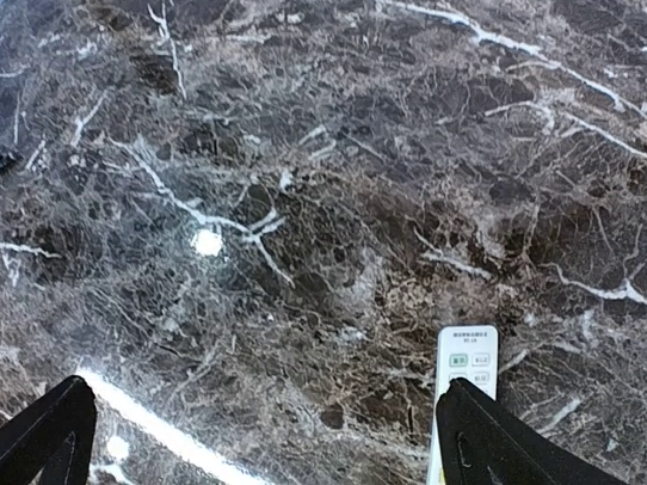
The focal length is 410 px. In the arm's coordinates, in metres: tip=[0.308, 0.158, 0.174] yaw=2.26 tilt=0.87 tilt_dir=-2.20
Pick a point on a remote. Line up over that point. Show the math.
Remote: at (467, 348)
Going straight down, the gripper lands at: (344, 376)
Error right in the picture ≈ 0.076 m
Error up in the picture ≈ 0.011 m
Picture right, in the arm's axes = (cos(yaw), sin(yaw)) = (cos(2.26), sin(2.26)) = (-0.636, 0.772)
Picture up, in the arm's axes = (-sin(yaw), cos(yaw)) = (-0.772, -0.636)
Move = error right × picture right + error up × picture up = 0.076 × (-0.636, 0.772) + 0.011 × (-0.772, -0.636) = (-0.057, 0.052) m
Target = tip + move = (0.308, 0.158) + (-0.057, 0.052) = (0.251, 0.210) m
Length of the move = √((-0.057)² + 0.052²) = 0.077 m
Lined up already (within 0.02 m)? 0.077 ≥ 0.02, so no
